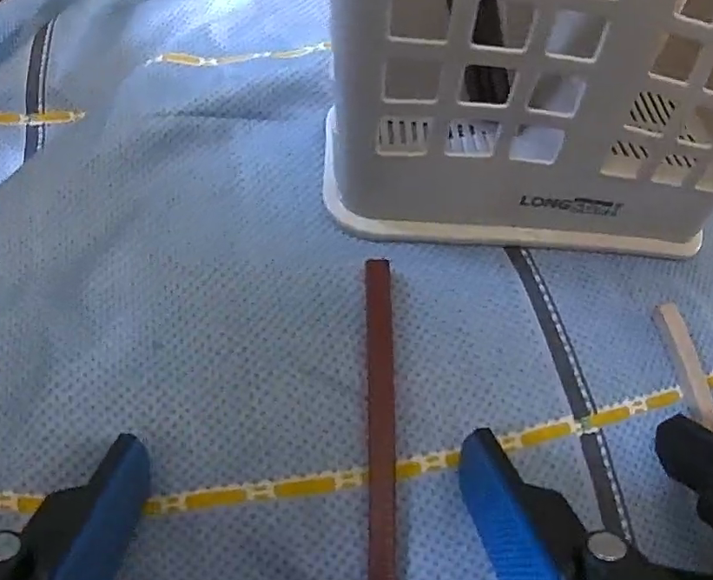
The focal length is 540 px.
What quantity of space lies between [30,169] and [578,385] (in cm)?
18.0

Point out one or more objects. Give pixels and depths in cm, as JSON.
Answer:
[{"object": "white slotted utensil holder", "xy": [542, 8], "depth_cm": 9.3}, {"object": "dark red chopstick", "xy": [381, 443], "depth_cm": 11.9}, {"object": "blue cloth", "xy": [151, 269], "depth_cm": 13.7}]

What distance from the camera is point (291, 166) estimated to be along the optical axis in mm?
165

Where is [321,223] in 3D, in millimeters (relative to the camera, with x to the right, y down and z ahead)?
(-10, -20, 155)

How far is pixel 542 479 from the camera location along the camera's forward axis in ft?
0.387

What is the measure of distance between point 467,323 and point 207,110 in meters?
0.109

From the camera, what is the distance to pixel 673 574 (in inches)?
2.75

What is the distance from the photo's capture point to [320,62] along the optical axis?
18.8 centimetres

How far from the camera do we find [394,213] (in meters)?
0.152

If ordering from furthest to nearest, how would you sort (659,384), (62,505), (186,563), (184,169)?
(184,169)
(659,384)
(186,563)
(62,505)

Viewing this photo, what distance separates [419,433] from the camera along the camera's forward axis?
12.3 centimetres

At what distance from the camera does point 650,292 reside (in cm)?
15.1

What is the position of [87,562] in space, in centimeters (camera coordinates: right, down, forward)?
(-4.4, 4.5, 7.2)

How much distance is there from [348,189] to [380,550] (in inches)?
3.70

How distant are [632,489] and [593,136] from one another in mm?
89

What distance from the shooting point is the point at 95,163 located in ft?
0.504

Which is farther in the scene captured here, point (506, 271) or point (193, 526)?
point (506, 271)

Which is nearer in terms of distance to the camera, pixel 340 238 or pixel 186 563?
pixel 186 563
